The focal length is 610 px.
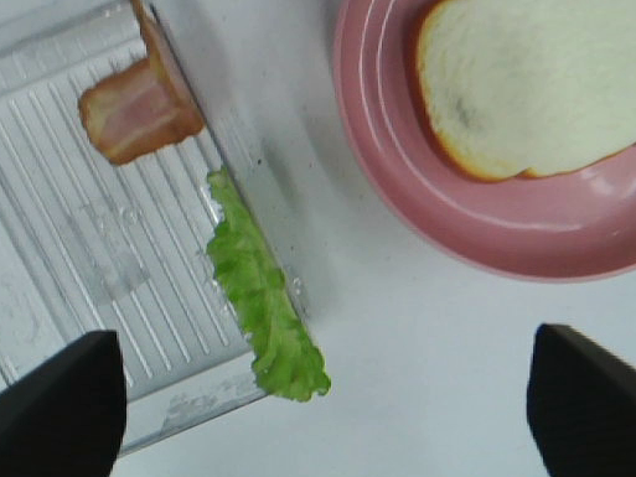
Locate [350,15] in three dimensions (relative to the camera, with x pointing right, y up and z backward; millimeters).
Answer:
(15, 104, -282)

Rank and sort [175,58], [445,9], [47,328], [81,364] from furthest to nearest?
[47,328]
[175,58]
[445,9]
[81,364]

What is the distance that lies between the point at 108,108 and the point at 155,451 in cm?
18.4

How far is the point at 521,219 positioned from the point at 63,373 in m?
0.26

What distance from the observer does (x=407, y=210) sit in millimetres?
293

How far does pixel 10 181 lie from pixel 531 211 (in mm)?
265

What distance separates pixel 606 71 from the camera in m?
0.28

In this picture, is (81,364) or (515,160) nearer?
(81,364)

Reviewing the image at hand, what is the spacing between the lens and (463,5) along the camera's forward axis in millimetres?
278

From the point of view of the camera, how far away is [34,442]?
0.09 metres

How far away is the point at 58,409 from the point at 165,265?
23.2 centimetres

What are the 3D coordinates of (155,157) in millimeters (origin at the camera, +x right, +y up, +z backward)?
(-83, 41, -312)

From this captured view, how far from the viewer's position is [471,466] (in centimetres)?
34.3

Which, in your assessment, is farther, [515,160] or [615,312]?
[615,312]

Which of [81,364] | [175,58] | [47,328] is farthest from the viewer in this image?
[47,328]

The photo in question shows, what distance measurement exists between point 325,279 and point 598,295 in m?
0.15

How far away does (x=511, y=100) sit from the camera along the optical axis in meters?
0.28

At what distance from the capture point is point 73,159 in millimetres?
313

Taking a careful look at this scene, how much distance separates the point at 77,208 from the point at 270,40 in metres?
0.13

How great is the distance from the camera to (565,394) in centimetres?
10.6

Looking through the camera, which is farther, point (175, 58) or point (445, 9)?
point (175, 58)

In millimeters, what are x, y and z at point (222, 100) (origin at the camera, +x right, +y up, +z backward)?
(-49, 70, -309)

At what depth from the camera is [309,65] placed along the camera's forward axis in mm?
307
